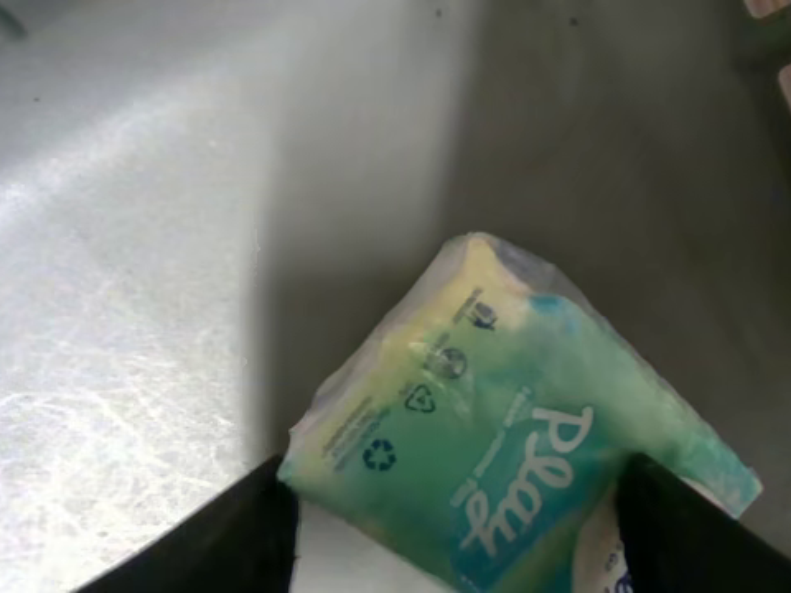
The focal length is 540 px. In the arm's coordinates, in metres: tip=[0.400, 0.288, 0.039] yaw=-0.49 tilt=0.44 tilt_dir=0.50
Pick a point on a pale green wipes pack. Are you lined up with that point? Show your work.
Pale green wipes pack: pixel (477, 422)
Where the gripper would land: (448, 486)
Error right in the image ≈ 0.000 m
Error up in the image ≈ 0.017 m
Image right, in the arm's axes = (cos(yaw), sin(yaw)) = (cos(-0.49), sin(-0.49)) = (0.882, -0.471)
Image up, in the arm's axes = (-sin(yaw), cos(yaw)) = (0.471, 0.882)
Move = error right × image right + error up × image up = 0.000 × (0.882, -0.471) + 0.017 × (0.471, 0.882) = (0.008, 0.015) m
New position = tip + move = (0.400, 0.288) + (0.008, 0.015) = (0.408, 0.303) m
Length of the move = √(0.008² + 0.015²) = 0.017 m
Lined up (within 0.02 m)? 0.017 < 0.02, so yes
